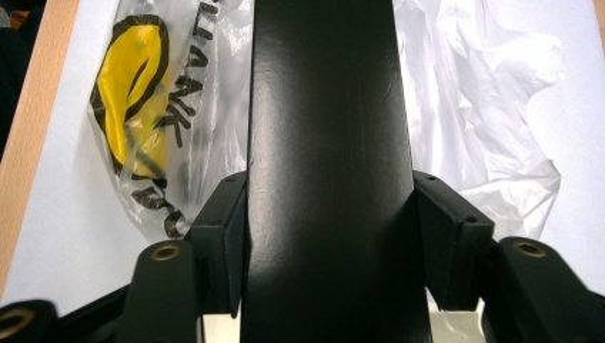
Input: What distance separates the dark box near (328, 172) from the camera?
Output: Looks like 8.7 cm.
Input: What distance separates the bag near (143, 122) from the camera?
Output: Looks like 17.8 cm.
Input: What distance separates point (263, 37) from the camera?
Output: Looks like 9.9 cm.
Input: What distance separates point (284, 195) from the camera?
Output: Looks like 8.5 cm.
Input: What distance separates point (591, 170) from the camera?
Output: Looks like 29.8 cm.
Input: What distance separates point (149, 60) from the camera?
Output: Looks like 19.2 cm.
